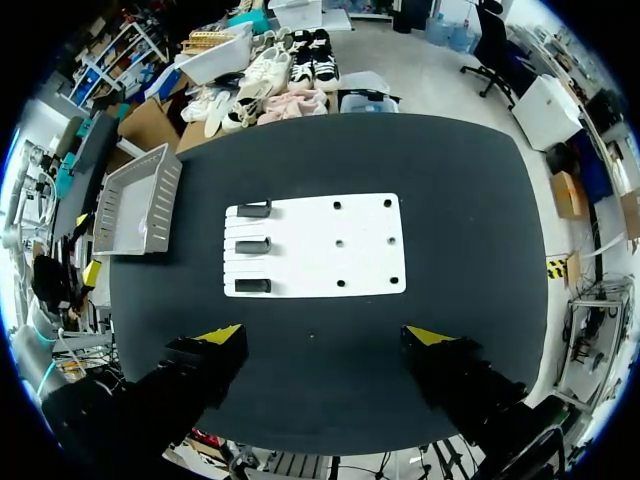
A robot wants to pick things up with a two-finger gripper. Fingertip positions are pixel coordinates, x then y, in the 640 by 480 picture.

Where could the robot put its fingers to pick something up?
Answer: [[257, 235], [258, 261]]

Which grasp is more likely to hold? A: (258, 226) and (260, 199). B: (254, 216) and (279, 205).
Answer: A

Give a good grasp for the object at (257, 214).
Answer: [[258, 201], [258, 224]]

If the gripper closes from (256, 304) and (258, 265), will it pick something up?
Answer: Yes

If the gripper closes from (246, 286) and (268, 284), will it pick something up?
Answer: No

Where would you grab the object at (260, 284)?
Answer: [[257, 272], [257, 297]]

